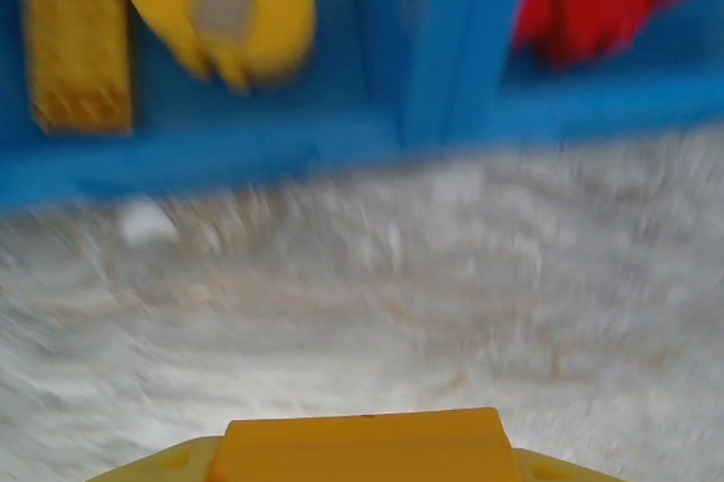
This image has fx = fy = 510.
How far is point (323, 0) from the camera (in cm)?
20.2
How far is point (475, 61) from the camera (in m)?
0.131
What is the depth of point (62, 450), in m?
0.216
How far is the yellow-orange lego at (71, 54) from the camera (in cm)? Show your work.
Physical span ≈ 3.5 cm
Opposite edges: (27, 57), (129, 51)
Span in pixels = √((129 - 27)² + (57 - 51)²) = 102 px
Depth = focal length × physical span / span in pixels = 510 × 3.5 / 102 = 17.5 cm
